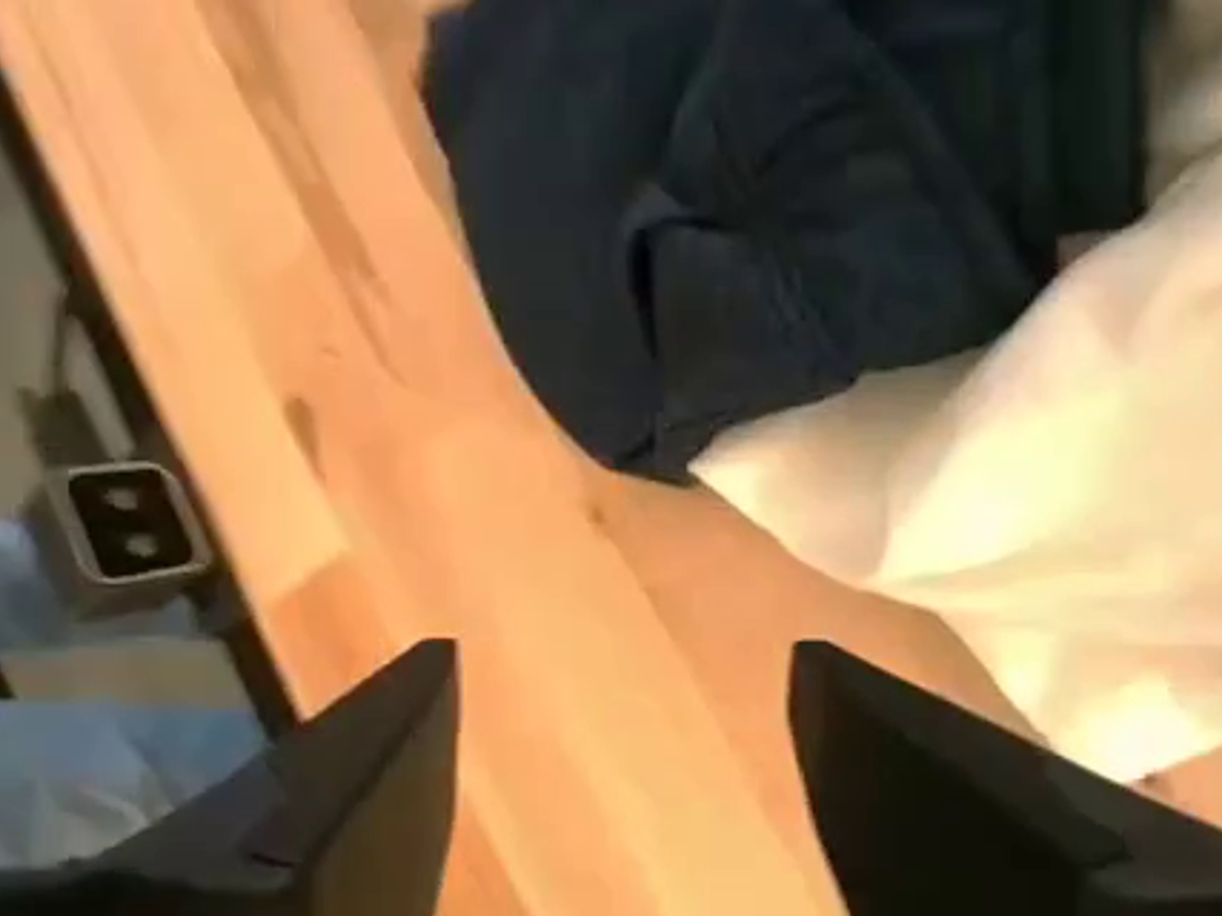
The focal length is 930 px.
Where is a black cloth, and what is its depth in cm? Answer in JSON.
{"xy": [688, 273], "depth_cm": 21.3}
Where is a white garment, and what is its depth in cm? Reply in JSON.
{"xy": [1025, 482], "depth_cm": 19.8}
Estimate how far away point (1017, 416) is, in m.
0.19
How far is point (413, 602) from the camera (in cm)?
30.9
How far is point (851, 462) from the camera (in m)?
0.22
